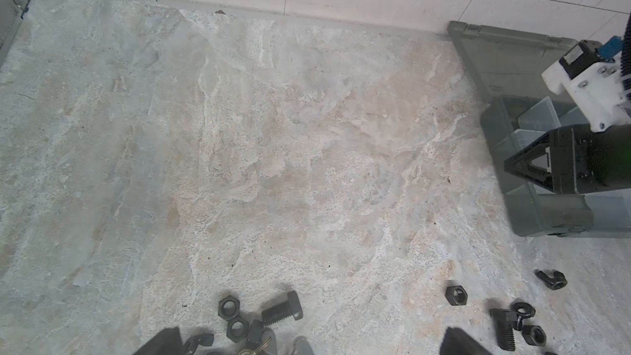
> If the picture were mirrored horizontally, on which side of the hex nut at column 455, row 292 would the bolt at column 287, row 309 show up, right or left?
Right
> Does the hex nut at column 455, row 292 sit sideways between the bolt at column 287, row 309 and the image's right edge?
Yes
